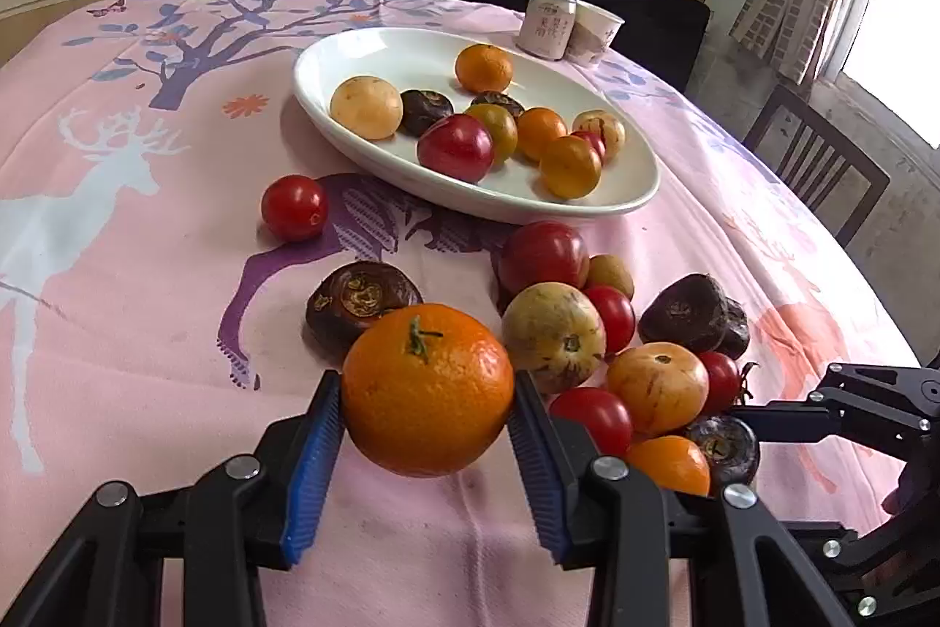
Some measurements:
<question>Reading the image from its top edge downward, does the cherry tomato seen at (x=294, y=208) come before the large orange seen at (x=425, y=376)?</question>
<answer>Yes</answer>
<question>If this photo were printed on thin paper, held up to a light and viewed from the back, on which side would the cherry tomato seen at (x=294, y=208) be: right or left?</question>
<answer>Right</answer>
